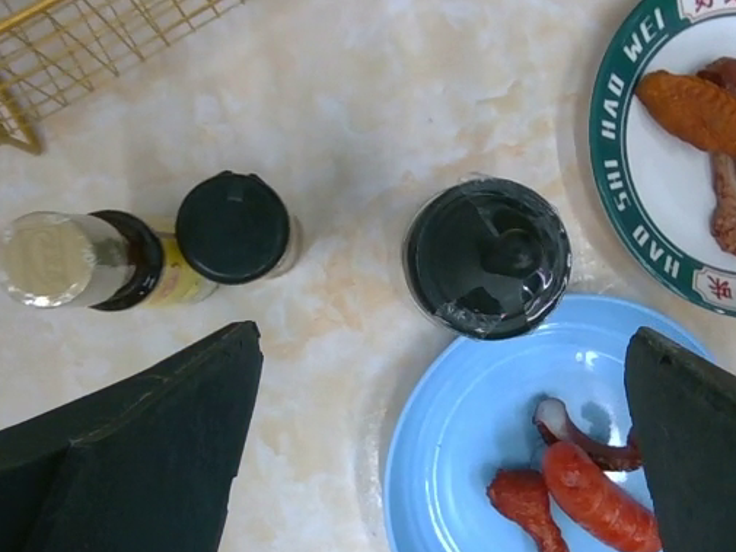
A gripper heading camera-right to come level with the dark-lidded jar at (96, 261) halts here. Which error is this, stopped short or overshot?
Overshot

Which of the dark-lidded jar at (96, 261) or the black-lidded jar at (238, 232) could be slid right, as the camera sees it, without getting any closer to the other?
The black-lidded jar

